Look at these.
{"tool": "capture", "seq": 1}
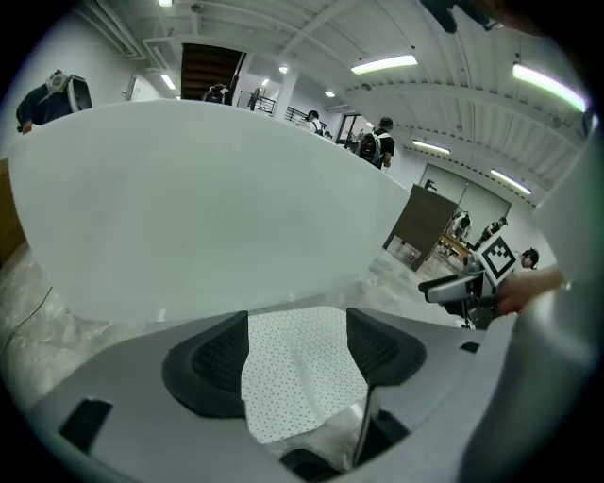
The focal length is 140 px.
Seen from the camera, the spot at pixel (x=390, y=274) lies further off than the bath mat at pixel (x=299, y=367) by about 671 mm.
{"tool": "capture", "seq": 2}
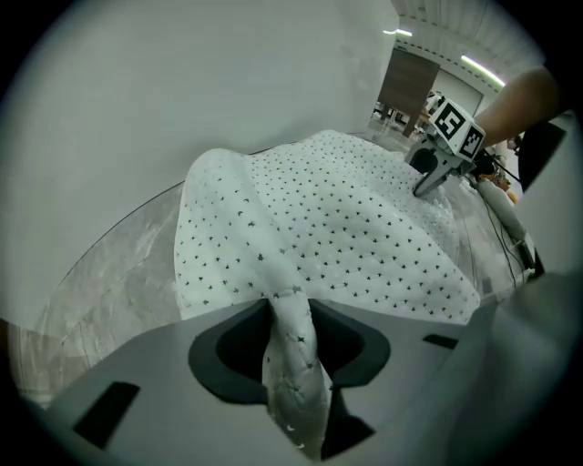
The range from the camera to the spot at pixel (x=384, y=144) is 448 mm.
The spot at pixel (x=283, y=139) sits 284 mm from the camera.
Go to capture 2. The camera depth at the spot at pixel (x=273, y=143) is 273 mm.
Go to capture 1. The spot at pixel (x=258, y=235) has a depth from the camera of 331 mm.
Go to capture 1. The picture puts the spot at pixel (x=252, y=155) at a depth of 225 mm.
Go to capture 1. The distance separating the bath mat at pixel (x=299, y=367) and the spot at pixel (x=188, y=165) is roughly 579 mm.
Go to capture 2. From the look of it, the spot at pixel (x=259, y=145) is 253 mm from the camera.
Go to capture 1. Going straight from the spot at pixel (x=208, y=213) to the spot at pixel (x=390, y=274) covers 1255 mm.
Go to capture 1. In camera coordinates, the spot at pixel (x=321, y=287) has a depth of 636 mm.
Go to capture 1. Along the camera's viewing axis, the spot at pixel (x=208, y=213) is 248 mm out.
